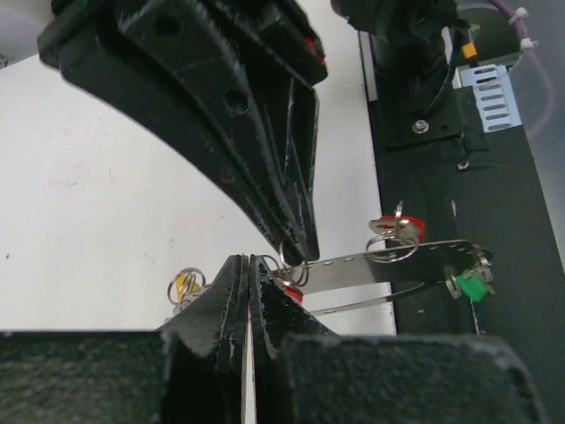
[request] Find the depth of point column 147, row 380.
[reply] About 3.1 centimetres from the camera.
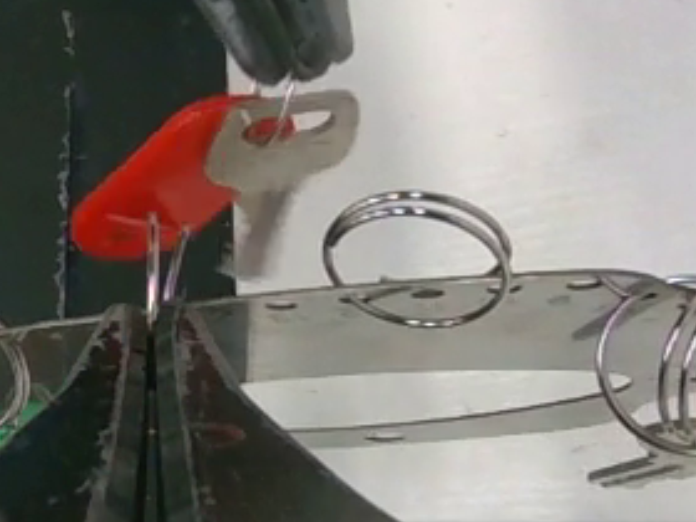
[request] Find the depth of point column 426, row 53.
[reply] About 38.2 centimetres from the camera.
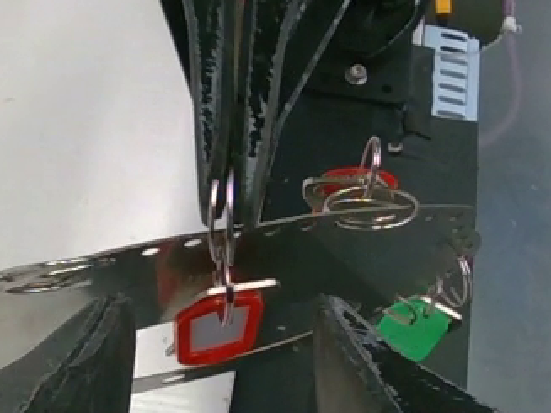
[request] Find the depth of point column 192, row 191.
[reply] About 43.6 centimetres from the camera.
